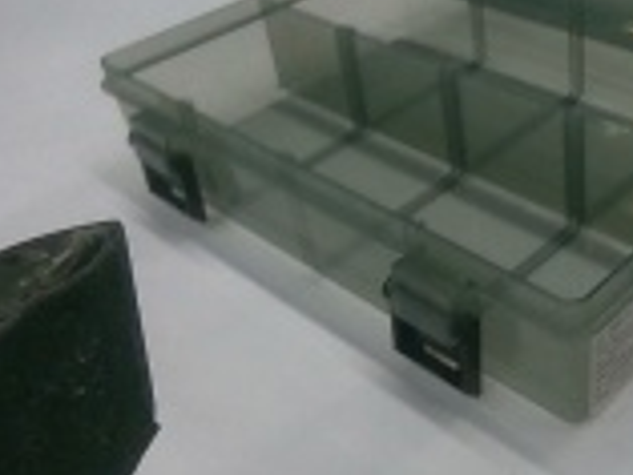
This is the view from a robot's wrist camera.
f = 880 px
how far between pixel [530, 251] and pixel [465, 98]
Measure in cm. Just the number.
5.3
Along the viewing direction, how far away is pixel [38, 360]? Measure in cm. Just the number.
7.7
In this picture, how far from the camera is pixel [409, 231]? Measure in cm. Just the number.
20.6
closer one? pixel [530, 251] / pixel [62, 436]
pixel [62, 436]
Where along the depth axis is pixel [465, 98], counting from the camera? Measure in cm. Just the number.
26.8
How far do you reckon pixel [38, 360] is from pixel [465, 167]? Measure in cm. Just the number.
22.3
